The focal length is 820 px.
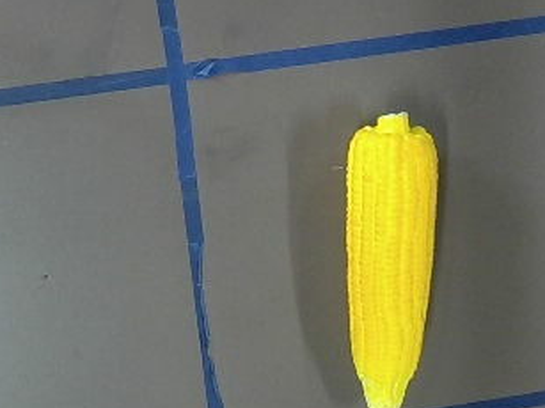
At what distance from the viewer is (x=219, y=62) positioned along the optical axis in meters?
0.48

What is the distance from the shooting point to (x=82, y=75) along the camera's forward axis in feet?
1.52

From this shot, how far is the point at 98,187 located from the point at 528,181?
26.3 centimetres

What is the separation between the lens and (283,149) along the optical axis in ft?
1.62

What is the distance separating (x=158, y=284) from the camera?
496 millimetres

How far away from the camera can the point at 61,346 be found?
49.2 cm

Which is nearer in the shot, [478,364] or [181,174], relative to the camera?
[181,174]

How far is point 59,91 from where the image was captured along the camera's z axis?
463 millimetres

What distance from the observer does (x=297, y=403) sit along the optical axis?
0.53 meters

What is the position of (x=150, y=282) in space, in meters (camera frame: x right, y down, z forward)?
(-0.074, 0.048, 0.495)

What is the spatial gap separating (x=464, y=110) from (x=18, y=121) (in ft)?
0.87

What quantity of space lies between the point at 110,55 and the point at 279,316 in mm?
189

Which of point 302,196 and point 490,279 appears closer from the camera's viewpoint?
point 302,196

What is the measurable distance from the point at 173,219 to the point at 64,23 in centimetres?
12.9

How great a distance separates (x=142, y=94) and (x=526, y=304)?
27.6cm

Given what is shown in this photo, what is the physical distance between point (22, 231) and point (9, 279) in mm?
30

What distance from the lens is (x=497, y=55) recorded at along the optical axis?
1.664 ft

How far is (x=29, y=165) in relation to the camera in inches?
18.43

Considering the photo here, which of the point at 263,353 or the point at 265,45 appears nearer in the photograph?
the point at 265,45

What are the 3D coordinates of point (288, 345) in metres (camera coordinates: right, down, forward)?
(0.010, 0.088, 0.518)

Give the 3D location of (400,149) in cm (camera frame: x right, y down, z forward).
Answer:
(7.0, -3.0, 46.4)
